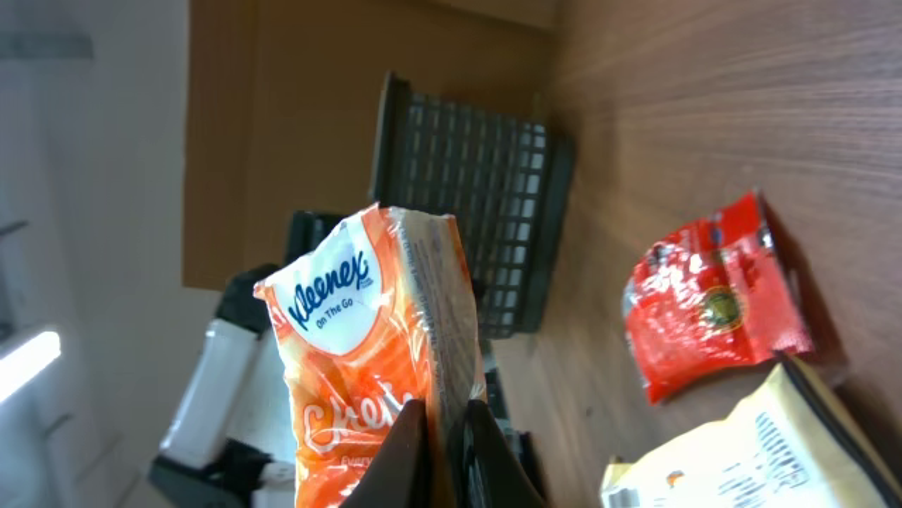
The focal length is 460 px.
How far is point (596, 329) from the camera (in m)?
0.506
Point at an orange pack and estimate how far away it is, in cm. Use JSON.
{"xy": [371, 302], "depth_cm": 10.9}
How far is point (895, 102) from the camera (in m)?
0.210
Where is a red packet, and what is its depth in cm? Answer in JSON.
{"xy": [712, 316], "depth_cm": 26.7}
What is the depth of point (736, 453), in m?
0.241
